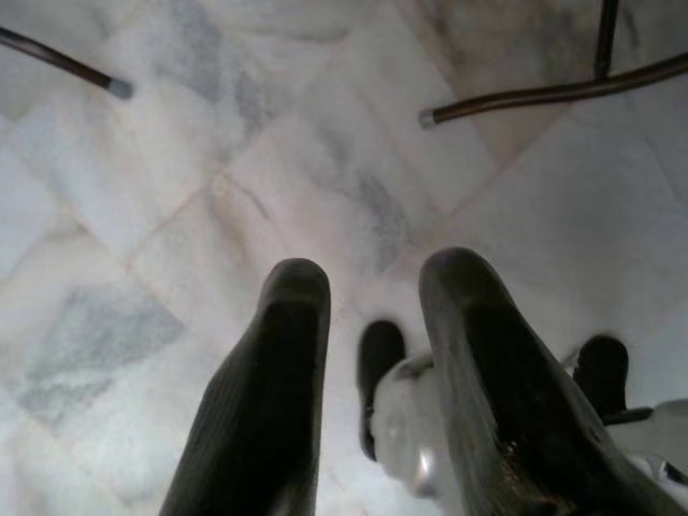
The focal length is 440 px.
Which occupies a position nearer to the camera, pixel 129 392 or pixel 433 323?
pixel 433 323

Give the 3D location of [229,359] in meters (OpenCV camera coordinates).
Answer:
(-0.022, 0.019, 0.081)

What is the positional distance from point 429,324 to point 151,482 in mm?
706

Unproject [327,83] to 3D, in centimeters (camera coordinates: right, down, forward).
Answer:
(-3.4, -26.9, 67.5)

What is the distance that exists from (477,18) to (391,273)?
1.386ft

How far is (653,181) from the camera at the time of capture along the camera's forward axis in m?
0.671

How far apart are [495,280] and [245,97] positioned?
66.1 centimetres

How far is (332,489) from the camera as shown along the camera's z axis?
64.3 centimetres

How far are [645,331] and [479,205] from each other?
31.3cm

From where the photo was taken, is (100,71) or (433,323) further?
(100,71)

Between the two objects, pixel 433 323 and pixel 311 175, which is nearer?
pixel 433 323

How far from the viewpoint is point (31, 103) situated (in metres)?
0.670

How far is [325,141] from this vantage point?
0.670 meters

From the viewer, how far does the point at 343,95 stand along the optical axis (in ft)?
2.211

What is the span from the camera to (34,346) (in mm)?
653

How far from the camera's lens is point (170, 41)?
0.679 m

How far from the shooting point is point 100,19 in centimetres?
68.1

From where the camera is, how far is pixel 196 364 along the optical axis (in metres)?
0.651

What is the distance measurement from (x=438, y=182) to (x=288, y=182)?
22.7 centimetres

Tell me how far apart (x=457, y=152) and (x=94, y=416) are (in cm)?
67.5

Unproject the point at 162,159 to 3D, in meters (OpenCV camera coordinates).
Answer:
(-0.284, -0.150, 0.667)
